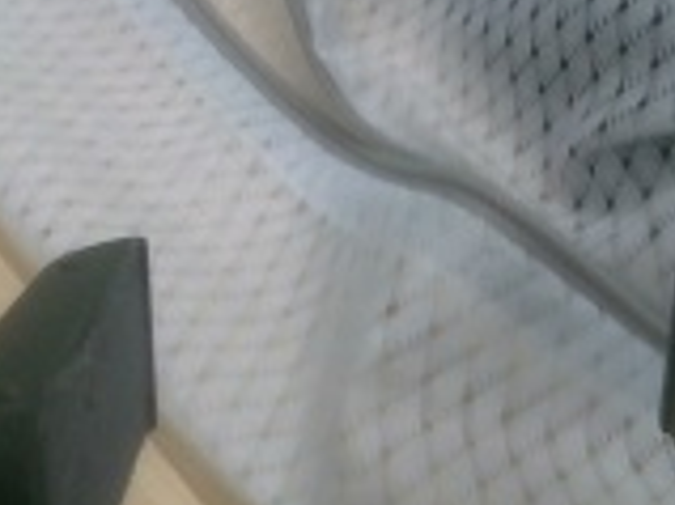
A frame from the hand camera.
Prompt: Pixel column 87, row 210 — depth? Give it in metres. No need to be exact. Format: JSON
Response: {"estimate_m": 0.18}

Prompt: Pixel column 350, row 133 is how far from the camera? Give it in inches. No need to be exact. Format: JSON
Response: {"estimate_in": 7}

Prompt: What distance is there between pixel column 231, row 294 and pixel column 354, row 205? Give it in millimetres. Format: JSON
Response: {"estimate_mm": 29}

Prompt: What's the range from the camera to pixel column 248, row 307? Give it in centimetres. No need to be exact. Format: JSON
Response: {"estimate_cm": 17}

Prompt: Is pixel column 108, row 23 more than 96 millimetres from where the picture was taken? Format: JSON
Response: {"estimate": true}

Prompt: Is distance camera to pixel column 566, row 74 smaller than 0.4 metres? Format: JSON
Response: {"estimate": true}

